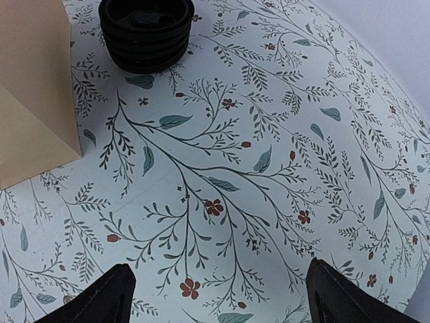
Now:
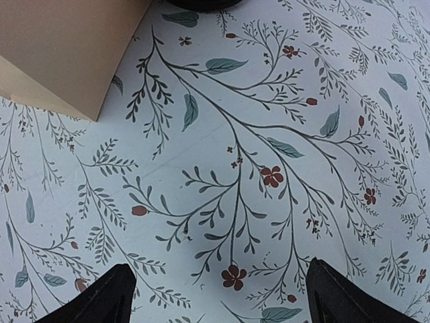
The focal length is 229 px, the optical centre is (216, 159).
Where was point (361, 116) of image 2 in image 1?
[292, 151]
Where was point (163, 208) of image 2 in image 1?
[131, 235]
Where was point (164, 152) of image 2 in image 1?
[129, 192]
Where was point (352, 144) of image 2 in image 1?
[284, 175]
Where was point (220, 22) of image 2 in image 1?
[171, 83]
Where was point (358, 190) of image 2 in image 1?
[292, 213]
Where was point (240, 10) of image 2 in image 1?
[188, 70]
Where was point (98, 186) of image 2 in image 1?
[80, 219]
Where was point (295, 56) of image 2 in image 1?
[233, 107]
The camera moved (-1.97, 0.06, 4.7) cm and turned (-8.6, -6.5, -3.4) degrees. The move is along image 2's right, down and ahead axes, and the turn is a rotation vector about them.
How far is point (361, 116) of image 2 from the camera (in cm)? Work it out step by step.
In image 1: (292, 151)
Lens distortion: too large to triangulate
Depth by eye ≈ 16.7 cm
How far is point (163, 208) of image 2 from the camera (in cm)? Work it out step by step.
In image 1: (131, 235)
Lens distortion: too large to triangulate
Depth by eye ≈ 14.8 cm
